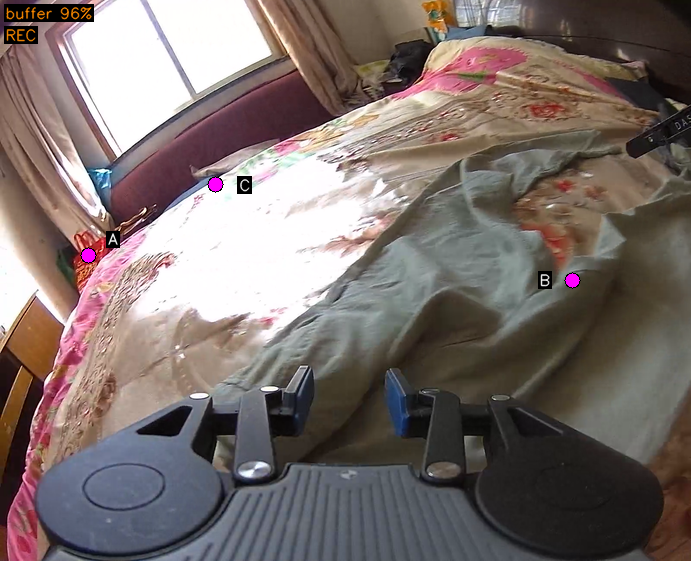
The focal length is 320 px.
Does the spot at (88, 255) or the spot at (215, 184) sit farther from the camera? The spot at (88, 255).
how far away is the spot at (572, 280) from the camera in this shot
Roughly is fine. 21 centimetres.
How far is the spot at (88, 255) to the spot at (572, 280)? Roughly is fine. 244 centimetres.
